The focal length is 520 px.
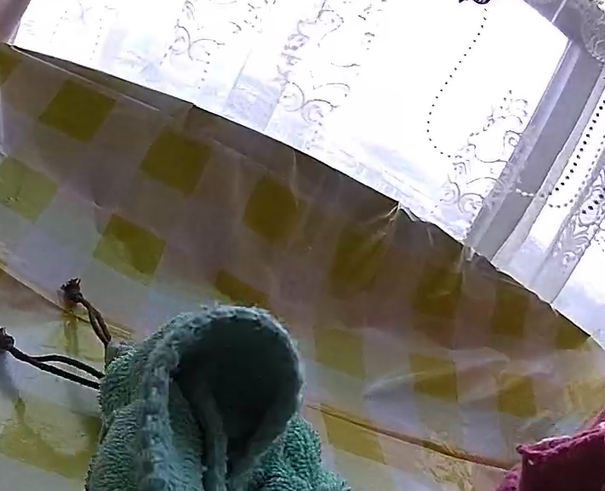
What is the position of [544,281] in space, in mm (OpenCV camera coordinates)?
(356, 35, 712)

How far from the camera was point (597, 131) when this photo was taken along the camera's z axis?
0.65 meters

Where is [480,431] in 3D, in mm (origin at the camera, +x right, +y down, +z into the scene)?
(194, 184, 507)

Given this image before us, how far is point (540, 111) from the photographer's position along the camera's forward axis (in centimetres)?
70.7

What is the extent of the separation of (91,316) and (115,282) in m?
0.07

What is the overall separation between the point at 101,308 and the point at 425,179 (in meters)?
0.48

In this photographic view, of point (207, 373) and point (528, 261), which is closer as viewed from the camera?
point (207, 373)

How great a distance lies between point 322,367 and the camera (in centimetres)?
48.4

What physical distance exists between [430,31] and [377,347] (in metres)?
0.40

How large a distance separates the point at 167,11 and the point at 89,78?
14.8 cm

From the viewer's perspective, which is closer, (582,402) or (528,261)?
(582,402)

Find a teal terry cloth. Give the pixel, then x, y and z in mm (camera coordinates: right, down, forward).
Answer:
[185,458], at (-19, 35, 81)

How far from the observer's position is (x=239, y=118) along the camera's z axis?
0.65m

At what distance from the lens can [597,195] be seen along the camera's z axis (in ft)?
2.14

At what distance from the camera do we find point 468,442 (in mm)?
491

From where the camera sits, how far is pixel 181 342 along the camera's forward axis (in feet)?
0.29

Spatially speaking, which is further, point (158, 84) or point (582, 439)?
point (158, 84)

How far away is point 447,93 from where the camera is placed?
0.65 meters
